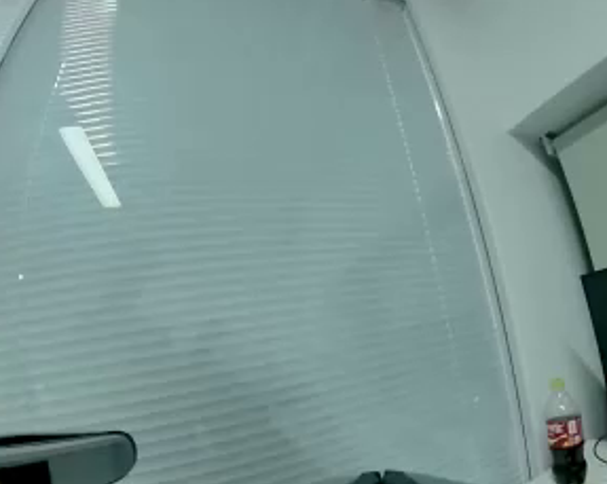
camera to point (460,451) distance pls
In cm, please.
Approximately 56 cm

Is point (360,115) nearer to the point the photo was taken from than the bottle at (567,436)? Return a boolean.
False

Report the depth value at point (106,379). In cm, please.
Approximately 50 cm

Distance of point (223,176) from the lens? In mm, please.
Approximately 697 mm

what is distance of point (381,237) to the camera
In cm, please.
Approximately 73 cm

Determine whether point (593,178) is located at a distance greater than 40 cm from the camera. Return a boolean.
True

